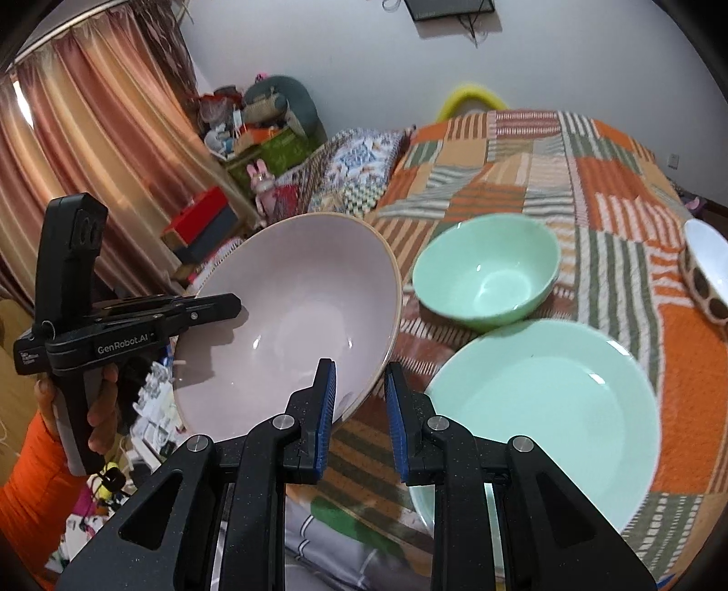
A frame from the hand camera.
The depth of the mint-green plate at (546, 409) is 163 mm.
Of pixel (562, 119) and pixel (142, 258), the one in front from the camera's view is pixel (562, 119).
The estimated depth of pixel (456, 207) from the camera is 392 mm.
Along the camera's viewing axis, pixel (543, 192) is 332 mm out.
Straight-line distance, the mint-green plate at (546, 409) to pixel (142, 258): 1765 mm.
The camera sees pixel (185, 154) at a depth of 1314 mm.
The camera sees pixel (447, 495) at a depth of 51 mm.
